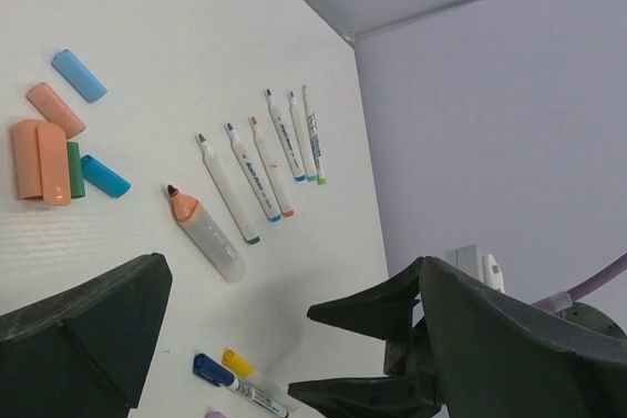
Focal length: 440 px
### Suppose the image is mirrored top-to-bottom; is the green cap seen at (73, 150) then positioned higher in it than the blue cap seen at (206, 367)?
no

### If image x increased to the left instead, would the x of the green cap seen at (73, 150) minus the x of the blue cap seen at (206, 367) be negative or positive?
positive

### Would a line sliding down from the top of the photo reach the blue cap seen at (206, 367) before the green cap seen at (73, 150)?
no

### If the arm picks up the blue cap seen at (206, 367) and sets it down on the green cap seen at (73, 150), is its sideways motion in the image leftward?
yes

